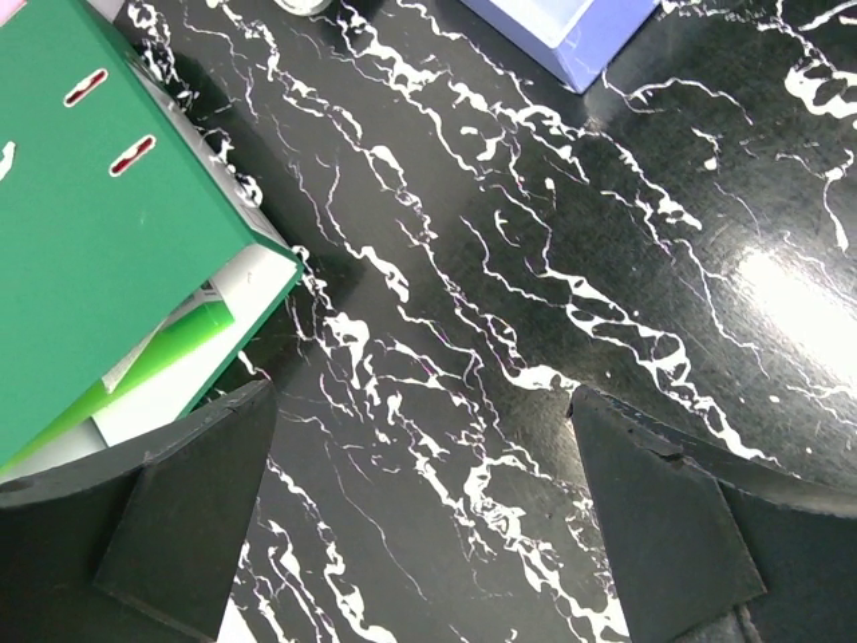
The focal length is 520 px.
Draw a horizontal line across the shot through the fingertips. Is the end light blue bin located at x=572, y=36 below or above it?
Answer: Above.
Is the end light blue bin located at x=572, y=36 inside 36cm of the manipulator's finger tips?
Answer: Yes.
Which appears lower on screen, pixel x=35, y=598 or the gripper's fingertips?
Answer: Pixel x=35, y=598.
